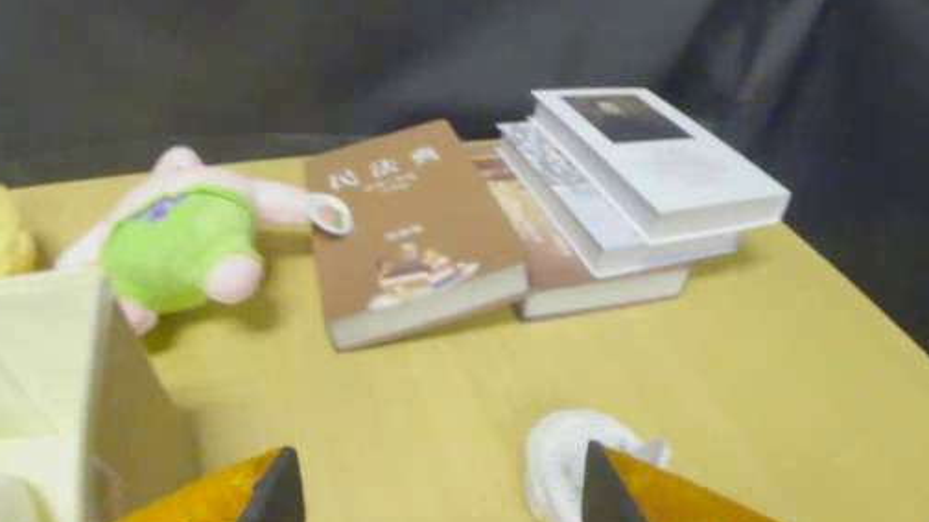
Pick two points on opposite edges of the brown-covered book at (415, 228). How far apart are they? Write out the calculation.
Actual size ≈ 16.7 cm
Edges: (313, 259), (495, 205)
Size in the image = √((495 - 313)² + (259 - 205)²) = 190 px
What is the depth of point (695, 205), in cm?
49.4
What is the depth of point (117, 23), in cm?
68.2
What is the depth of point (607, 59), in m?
0.883
